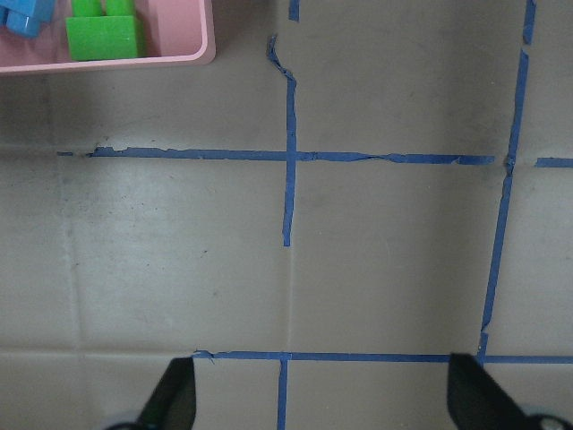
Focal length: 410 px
Less than 100cm from the camera: is that where pixel (414, 383) is?
A: Yes B: No
-> A
Tell me the distance from the viewpoint to pixel (94, 336).
A: 447.3cm B: 102.5cm C: 214.1cm D: 49.0cm
-> D
How far does the camera sit from the green block near (103, 35)?
A: 38.4cm B: 26.4cm
-> A
How far is pixel (153, 107) from me, looking through this camera?
A: 22.7cm B: 155.7cm C: 82.0cm D: 43.2cm
-> D
What's the distance from my viewpoint to pixel (535, 81)?
A: 69.5cm B: 112.4cm C: 43.0cm
-> C
